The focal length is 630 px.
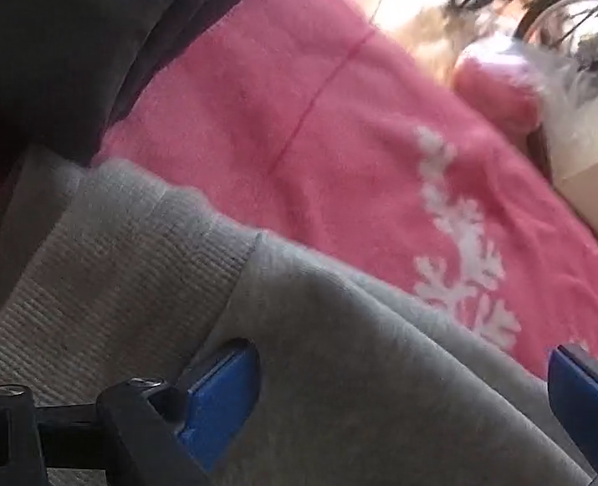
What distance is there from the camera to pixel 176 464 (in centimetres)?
8.3

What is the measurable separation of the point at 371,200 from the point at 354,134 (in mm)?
50

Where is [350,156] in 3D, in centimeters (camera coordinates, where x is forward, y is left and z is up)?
(35.6, -2.9, 4.9)

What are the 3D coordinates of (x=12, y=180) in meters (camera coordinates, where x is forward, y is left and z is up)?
(0.188, 0.093, 0.019)

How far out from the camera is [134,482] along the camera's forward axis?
81 mm

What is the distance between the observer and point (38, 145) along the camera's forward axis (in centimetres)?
19.6

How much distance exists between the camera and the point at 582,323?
1.205 ft

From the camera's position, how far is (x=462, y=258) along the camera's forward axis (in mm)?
349

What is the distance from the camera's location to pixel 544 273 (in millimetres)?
380

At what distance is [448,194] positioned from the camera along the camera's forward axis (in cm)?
38.3

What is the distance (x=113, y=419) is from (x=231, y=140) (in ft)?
0.777

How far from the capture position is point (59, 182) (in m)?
0.191

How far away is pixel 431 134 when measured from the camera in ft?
1.344

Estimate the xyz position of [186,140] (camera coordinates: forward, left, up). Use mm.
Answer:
(300, 56, 49)

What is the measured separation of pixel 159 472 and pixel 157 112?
0.247m

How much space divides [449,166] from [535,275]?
9.1cm
